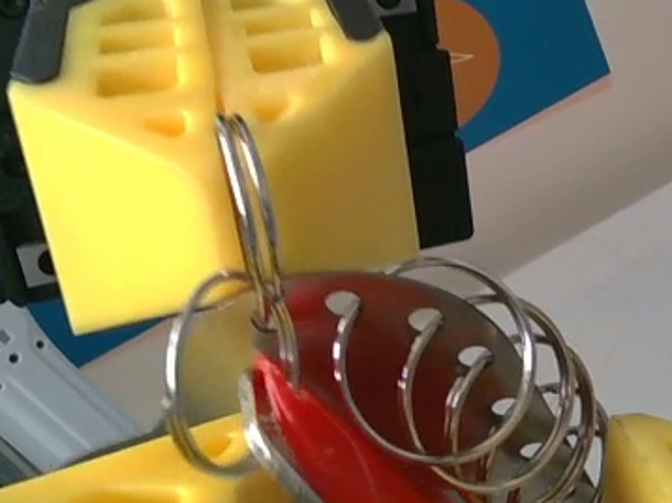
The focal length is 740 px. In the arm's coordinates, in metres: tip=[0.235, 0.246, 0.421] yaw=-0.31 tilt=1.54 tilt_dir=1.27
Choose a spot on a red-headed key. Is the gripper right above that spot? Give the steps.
Red-headed key: at (378, 483)
Spot straight below the gripper: (449, 445)
Error right in the image ≈ -0.003 m
Error up in the image ≈ -0.013 m
Image right, in the arm's axes = (cos(yaw), sin(yaw)) = (cos(-0.31), sin(-0.31)) = (0.952, -0.305)
Image up, in the arm's axes = (-sin(yaw), cos(yaw)) = (0.305, 0.952)
Move = error right × image right + error up × image up = -0.003 × (0.952, -0.305) + (-0.013) × (0.305, 0.952) = (-0.007, -0.011) m
Target = tip + move = (0.235, 0.246) + (-0.007, -0.011) = (0.228, 0.235) m
Length of the move = √((-0.007)² + (-0.011)²) = 0.013 m
Lined up (within 0.02 m)? 0.013 < 0.02, so yes
